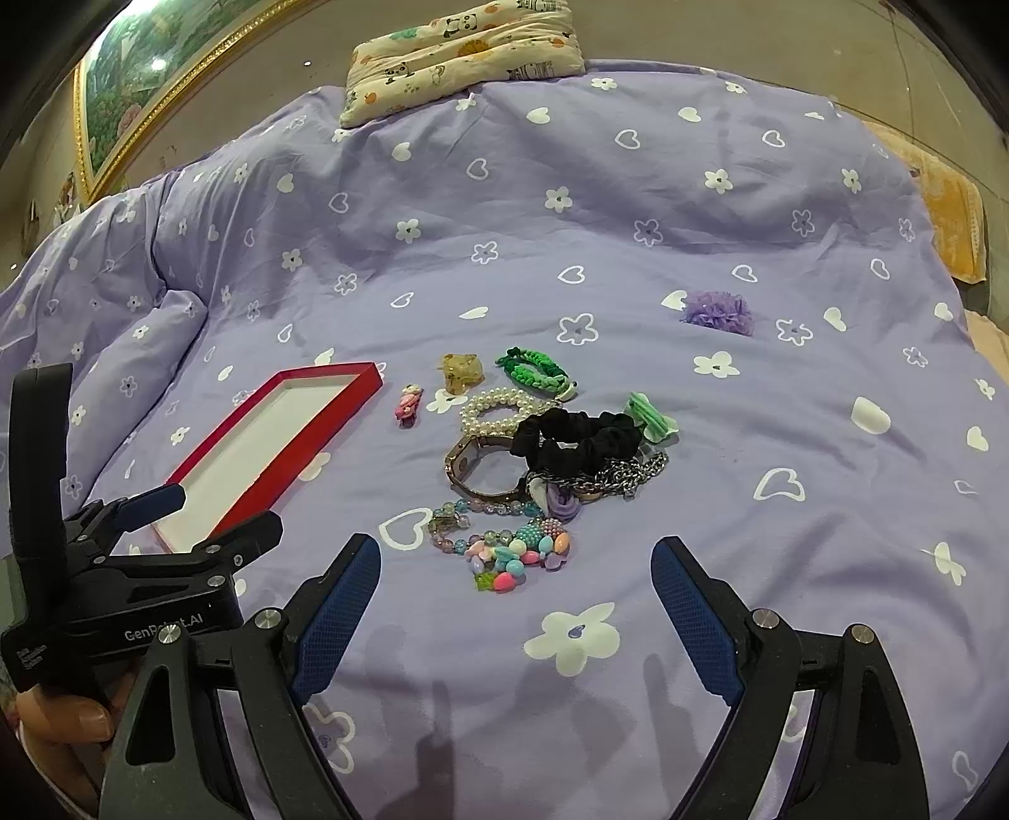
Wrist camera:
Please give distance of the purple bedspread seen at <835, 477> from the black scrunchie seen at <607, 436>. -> ~0.171 m
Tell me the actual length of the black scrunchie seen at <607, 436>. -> It comes to about 0.082 m.
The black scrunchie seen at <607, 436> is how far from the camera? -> About 0.245 m from the camera.
